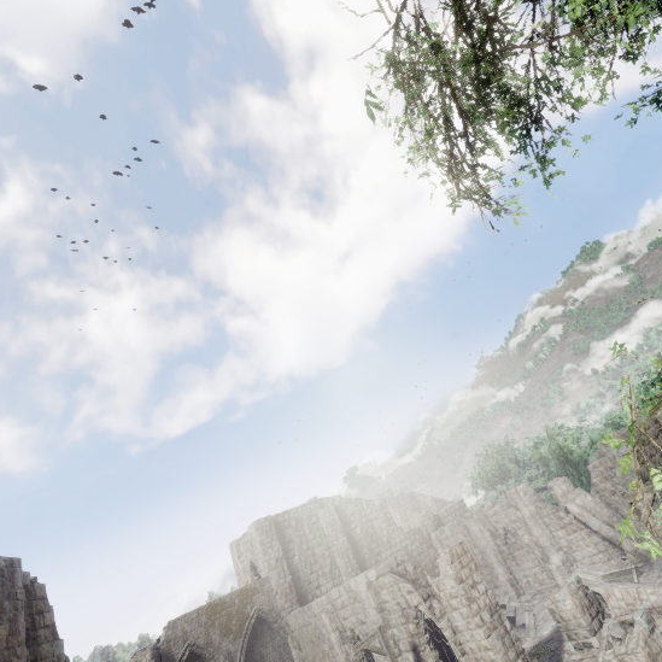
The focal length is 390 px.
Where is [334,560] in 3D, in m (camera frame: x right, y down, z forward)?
(0.35, 16.67, 27.24)

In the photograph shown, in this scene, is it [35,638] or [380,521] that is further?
[380,521]

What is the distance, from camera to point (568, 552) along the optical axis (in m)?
23.4

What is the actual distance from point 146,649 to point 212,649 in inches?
130

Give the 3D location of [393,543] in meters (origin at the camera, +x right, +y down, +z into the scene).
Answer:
(5.12, 17.19, 30.11)

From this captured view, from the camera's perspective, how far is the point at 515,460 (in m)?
44.4

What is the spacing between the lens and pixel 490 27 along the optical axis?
231 cm

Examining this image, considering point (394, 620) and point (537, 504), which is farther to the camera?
point (537, 504)

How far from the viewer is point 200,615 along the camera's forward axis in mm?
21407

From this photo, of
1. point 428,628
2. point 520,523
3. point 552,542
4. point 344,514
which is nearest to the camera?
point 428,628

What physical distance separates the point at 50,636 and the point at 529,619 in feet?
72.7

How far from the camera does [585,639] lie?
14239 millimetres

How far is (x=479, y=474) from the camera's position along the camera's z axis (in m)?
41.8

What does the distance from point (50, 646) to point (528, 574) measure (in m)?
27.3

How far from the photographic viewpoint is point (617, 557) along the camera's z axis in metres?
21.2

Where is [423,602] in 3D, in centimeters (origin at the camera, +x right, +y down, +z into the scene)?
(374, 1090, 1482)

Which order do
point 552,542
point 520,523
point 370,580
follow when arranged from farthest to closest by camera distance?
point 520,523, point 552,542, point 370,580

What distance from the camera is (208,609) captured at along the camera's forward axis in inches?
856

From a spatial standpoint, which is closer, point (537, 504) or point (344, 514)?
point (537, 504)

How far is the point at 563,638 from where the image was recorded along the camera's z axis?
53.1ft

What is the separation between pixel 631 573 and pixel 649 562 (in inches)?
71.4

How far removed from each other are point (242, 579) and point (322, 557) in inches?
245

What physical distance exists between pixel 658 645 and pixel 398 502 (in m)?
34.7
